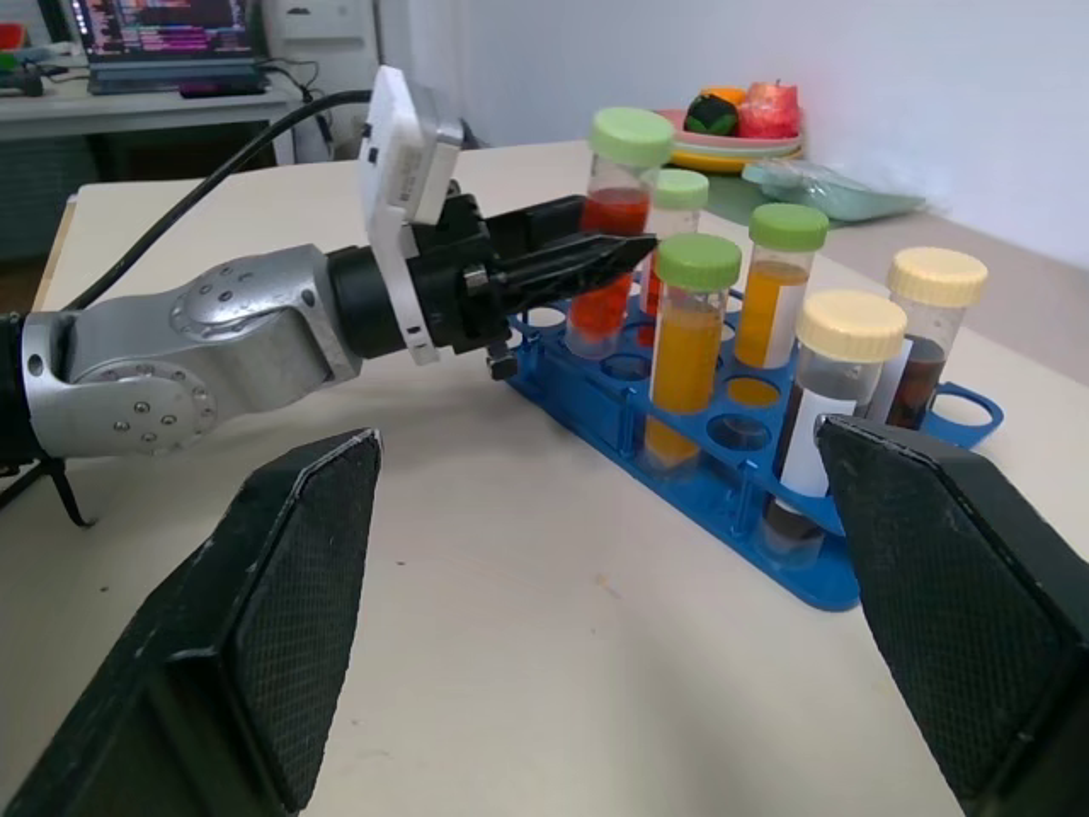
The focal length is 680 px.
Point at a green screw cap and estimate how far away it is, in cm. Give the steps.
Position in the image: (698, 262)
Endpoints: (657, 262), (741, 262)
Size in the image = 741 - 657 = 84 px
Actual size: about 3.3 cm
Distance = focal length * actual size / size in the image = 680 * 3.3 / 84 = 26.7 cm
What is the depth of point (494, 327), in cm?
29.0
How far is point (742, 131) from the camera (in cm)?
78.7
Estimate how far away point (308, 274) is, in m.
0.264
